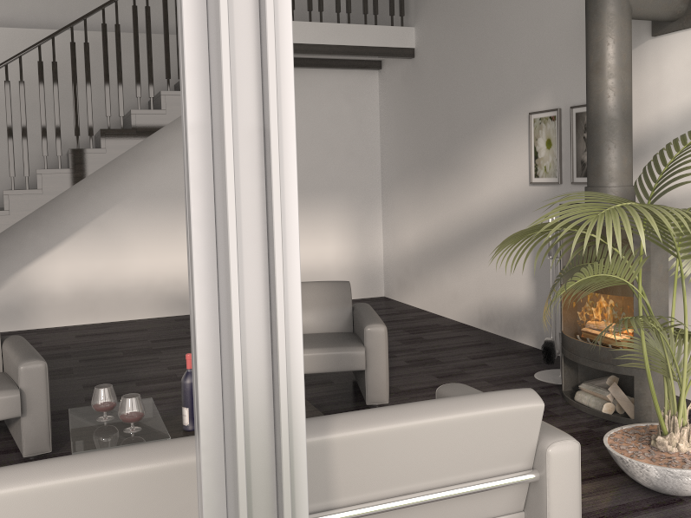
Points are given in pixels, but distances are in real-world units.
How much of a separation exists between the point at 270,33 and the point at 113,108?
6.81 m

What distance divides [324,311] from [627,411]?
206 centimetres

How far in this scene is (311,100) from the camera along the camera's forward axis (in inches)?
342

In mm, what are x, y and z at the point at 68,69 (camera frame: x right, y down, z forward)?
(-2806, -1914, 7775)

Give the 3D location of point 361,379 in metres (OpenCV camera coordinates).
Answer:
(0.10, 0.78, 5.05)

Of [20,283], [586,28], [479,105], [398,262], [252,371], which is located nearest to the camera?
[252,371]

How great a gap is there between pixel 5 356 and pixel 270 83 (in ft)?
11.4

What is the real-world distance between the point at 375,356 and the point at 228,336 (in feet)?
10.4

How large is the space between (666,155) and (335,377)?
273 cm

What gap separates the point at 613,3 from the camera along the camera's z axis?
14.1 feet

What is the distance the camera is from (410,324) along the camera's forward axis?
7.46m

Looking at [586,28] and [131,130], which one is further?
[131,130]

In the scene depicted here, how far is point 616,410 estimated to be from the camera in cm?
454

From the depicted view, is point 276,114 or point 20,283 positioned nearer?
point 276,114

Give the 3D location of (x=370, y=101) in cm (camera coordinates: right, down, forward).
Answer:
(30, -186, 895)

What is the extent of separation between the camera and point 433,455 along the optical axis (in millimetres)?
2509

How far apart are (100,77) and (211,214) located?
22.2 feet

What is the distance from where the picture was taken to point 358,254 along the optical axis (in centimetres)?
908

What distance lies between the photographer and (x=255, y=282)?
1.71 metres

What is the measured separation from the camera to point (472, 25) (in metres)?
6.88

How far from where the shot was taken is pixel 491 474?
264 cm

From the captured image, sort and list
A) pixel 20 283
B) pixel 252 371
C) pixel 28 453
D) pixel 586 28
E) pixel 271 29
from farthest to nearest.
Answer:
pixel 20 283, pixel 586 28, pixel 28 453, pixel 252 371, pixel 271 29

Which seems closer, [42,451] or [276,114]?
[276,114]
